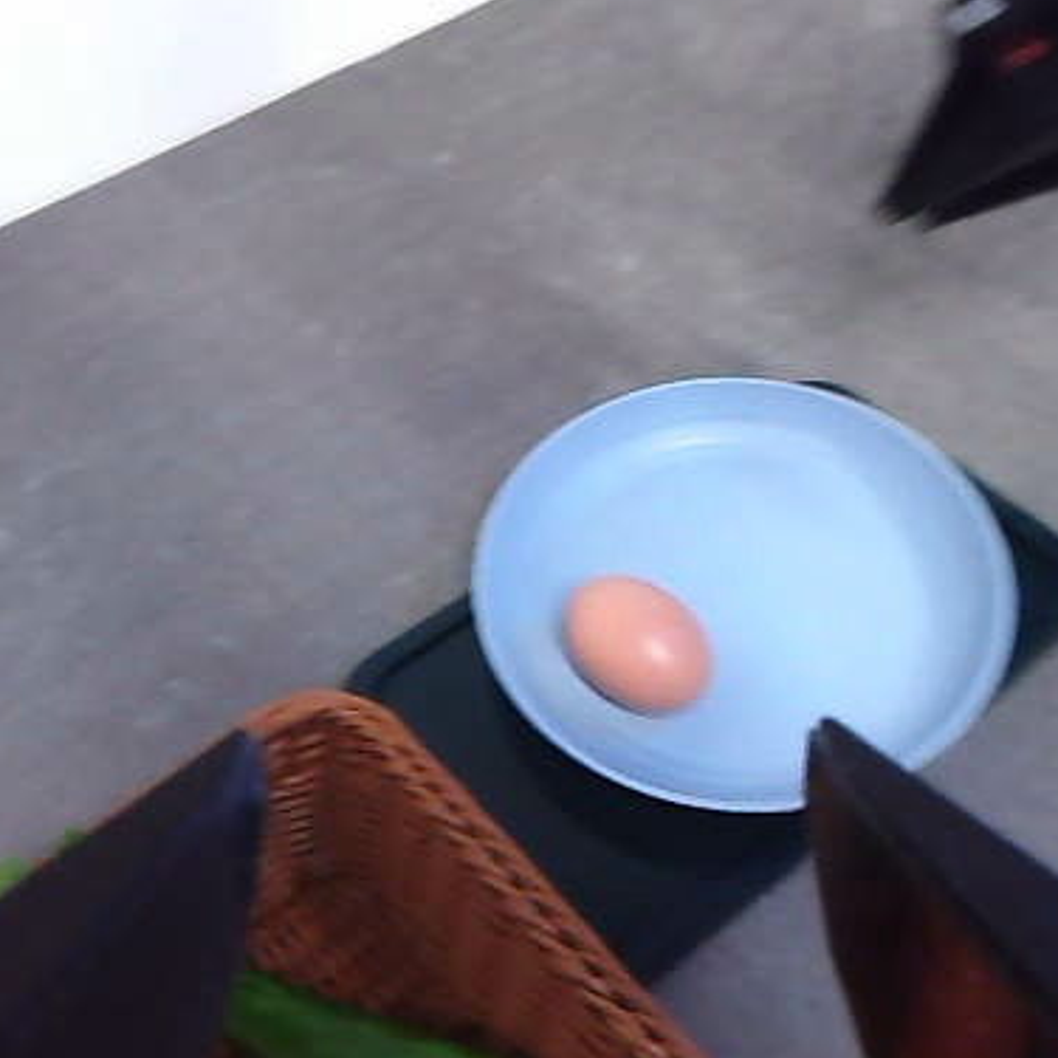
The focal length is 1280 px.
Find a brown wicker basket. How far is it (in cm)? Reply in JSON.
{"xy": [399, 904], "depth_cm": 42.9}
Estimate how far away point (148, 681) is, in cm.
52.1
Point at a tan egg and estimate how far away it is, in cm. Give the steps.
Pixel: (639, 647)
Edge pixels: (580, 587), (692, 699)
Size in the image = √((692 - 580)² + (699 - 587)²) = 158 px
Physical size ≈ 6.3 cm
Distance from the camera = focal length · physical size / size in the image = 1280 · 6.3 / 158 = 51.0 cm
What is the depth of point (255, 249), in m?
0.71
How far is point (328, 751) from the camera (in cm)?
43.0
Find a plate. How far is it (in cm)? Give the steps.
Pixel: (839, 557)
Edge pixels: (472, 595), (1014, 595)
Size in the image = 1014 - 472 = 542 px
Physical size ≈ 20.6 cm
Distance from the camera = focal length · physical size / size in the image = 1280 · 20.6 / 542 = 48.6 cm
